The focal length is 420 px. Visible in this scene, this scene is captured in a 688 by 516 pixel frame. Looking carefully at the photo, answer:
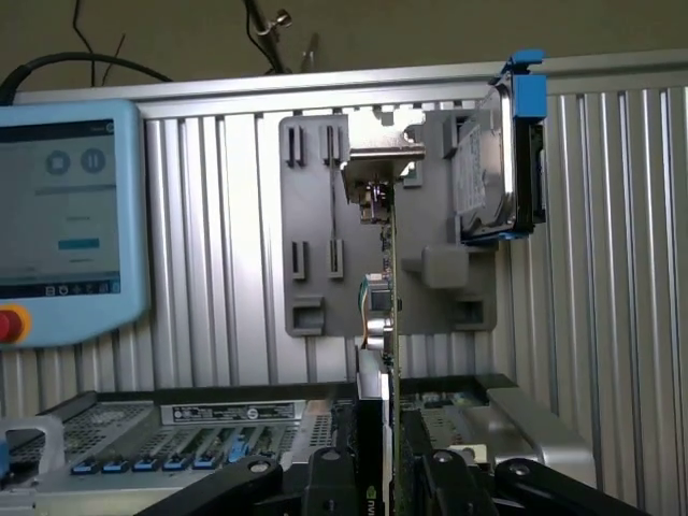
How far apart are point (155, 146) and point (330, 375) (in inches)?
11.49

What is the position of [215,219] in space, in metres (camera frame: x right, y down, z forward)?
(-0.129, -0.044, 0.427)

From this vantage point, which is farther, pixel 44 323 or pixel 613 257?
pixel 613 257

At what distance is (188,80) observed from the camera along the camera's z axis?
4.170 ft

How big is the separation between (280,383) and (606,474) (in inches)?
13.39

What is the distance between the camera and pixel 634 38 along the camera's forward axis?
1221mm

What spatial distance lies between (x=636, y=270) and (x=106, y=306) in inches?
20.18

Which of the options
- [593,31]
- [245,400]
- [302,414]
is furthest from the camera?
[593,31]

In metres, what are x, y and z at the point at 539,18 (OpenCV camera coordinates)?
(0.581, -0.725, 1.241)

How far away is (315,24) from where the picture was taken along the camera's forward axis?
1261 mm

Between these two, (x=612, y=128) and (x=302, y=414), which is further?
(x=612, y=128)

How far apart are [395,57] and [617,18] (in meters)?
0.66

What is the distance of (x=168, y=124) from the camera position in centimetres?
42.7

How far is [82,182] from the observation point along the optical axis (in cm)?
39.5

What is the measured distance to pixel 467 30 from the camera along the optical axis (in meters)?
1.25

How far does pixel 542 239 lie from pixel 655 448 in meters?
0.24

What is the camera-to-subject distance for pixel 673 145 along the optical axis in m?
0.41

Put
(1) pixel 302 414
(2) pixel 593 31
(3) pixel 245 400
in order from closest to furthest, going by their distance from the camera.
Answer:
(1) pixel 302 414 → (3) pixel 245 400 → (2) pixel 593 31

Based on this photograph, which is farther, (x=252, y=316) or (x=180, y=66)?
(x=180, y=66)

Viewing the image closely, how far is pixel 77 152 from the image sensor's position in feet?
1.30

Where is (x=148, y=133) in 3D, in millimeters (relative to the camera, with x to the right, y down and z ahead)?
(-197, -131, 427)

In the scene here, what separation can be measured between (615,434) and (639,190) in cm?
24.5

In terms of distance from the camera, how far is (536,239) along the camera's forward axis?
0.42m
